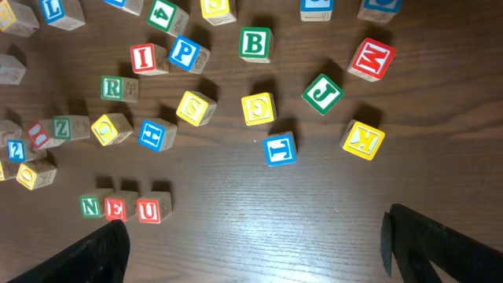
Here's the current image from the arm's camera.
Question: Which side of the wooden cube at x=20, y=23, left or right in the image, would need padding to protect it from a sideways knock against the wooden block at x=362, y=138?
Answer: right

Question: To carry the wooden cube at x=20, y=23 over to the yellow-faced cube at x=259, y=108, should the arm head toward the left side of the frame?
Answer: no

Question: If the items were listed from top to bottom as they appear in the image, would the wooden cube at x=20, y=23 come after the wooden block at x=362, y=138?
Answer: no

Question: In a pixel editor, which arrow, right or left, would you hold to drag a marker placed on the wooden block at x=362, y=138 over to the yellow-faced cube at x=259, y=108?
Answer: left

